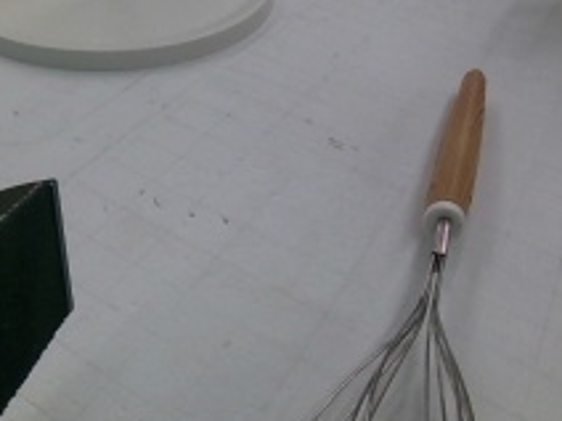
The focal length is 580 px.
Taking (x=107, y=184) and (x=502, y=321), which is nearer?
(x=502, y=321)

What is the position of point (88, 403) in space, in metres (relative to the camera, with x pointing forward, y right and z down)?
(0.182, -0.059, 0.060)

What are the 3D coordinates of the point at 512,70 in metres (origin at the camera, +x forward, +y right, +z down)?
(0.358, 0.147, -0.089)

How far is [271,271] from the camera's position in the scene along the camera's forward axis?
226 millimetres

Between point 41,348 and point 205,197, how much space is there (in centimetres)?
16.6

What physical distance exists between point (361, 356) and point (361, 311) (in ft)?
0.061

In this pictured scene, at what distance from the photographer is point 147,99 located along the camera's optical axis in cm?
29.7

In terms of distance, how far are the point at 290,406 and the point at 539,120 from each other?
224 mm

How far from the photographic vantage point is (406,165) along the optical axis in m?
0.279

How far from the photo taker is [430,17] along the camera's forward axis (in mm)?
400

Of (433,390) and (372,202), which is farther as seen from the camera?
(372,202)

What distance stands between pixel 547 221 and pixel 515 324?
0.216 feet

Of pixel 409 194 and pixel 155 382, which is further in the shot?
pixel 409 194

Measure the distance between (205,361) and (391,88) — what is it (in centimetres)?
19.9

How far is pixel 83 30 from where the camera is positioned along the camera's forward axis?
31.7cm

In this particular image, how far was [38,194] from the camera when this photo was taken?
8.6 cm

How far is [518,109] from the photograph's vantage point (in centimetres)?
32.4

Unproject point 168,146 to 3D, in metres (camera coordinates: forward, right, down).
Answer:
(0.271, -0.053, -0.030)

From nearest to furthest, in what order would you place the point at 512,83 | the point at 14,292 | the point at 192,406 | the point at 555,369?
the point at 14,292, the point at 192,406, the point at 555,369, the point at 512,83

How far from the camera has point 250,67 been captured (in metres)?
0.328

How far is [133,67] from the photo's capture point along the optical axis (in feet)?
1.028

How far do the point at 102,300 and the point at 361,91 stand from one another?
187 mm

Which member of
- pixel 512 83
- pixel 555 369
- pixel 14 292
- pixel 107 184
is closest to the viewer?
pixel 14 292
